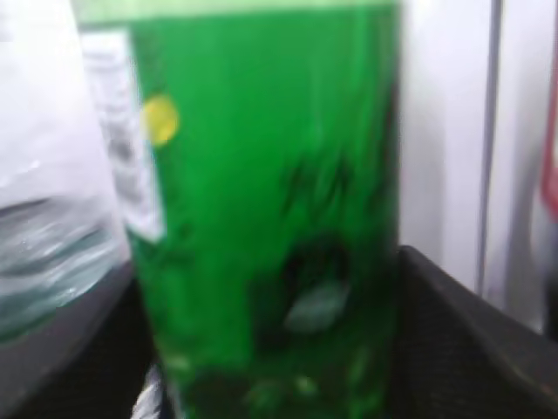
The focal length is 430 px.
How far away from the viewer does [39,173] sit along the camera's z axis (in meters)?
0.161

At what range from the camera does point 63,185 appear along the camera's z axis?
16.2 centimetres

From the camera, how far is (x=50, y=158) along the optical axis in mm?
162
